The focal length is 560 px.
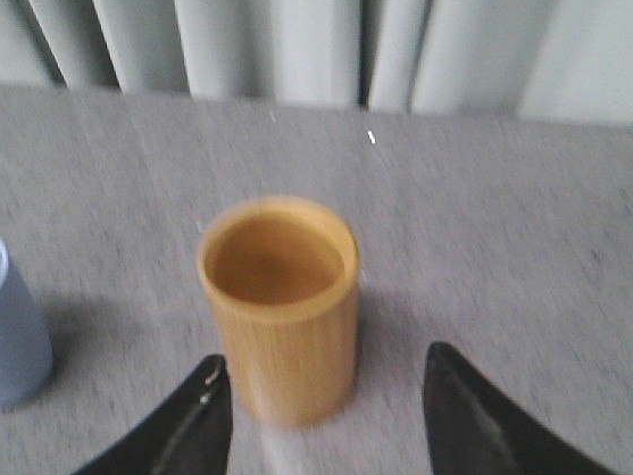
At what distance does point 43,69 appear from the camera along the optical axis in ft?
2.082

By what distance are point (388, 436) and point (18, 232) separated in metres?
0.346

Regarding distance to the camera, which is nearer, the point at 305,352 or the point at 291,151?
the point at 305,352

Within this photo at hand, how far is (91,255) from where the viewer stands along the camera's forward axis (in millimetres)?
456

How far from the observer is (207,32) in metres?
0.563

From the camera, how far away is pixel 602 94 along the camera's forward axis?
55.2 centimetres

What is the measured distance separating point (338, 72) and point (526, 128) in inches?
7.74

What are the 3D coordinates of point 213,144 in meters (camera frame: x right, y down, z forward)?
(-0.102, -0.091, 0.553)

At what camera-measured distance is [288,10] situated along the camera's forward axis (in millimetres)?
542

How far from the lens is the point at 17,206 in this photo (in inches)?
19.63

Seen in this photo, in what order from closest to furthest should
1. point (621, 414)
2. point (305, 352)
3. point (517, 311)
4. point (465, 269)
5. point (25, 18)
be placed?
point (305, 352) → point (621, 414) → point (517, 311) → point (465, 269) → point (25, 18)

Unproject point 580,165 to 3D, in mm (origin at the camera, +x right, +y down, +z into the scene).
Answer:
(243, -66, 517)

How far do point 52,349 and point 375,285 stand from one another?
230 millimetres

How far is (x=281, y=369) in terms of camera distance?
0.285m

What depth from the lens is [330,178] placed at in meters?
0.513

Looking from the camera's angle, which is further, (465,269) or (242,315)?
(465,269)

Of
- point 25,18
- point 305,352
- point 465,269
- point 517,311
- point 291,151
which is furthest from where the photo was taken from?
point 25,18

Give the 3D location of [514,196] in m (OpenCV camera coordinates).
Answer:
(0.174, -0.036, 0.491)

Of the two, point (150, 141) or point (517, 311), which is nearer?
point (517, 311)

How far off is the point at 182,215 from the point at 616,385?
352mm

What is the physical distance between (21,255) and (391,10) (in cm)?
38.3

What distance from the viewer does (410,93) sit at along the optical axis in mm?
585

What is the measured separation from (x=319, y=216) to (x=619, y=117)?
0.415m
